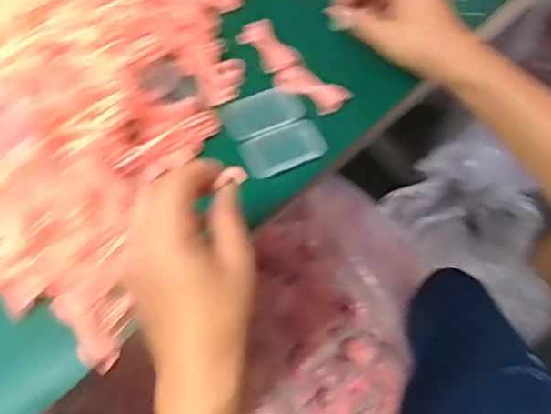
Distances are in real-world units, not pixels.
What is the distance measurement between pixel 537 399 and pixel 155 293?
0.43 metres

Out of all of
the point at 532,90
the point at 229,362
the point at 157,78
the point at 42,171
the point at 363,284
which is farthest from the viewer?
the point at 363,284

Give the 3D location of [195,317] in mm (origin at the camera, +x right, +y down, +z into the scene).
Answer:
(-41, 55, 288)

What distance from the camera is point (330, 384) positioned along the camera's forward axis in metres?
0.71

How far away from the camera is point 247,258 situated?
0.31 m

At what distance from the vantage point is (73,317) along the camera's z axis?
14.68 inches

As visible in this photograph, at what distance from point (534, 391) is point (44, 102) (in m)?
0.52

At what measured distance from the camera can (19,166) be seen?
36.5 cm

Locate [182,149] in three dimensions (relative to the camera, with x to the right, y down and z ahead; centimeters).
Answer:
(-7.4, -4.6, 43.2)

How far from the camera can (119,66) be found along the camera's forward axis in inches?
16.08

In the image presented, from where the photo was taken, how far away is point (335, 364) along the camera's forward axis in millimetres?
721

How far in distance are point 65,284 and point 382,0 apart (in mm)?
327

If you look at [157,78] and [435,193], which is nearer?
[157,78]

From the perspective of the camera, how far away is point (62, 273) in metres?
0.38

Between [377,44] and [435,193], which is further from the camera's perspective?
[435,193]

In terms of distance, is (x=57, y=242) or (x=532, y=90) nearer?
(x=57, y=242)

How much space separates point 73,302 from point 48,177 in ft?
0.28

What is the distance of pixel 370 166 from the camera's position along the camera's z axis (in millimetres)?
1180

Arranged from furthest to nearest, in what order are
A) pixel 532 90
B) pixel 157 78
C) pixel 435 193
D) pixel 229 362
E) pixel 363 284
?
pixel 435 193, pixel 363 284, pixel 157 78, pixel 532 90, pixel 229 362

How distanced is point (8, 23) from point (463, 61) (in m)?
0.35

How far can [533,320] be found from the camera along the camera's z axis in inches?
42.58

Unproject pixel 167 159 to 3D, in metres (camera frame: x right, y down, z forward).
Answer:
(-0.085, -0.037, 0.427)

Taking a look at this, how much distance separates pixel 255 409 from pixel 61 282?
0.37 metres
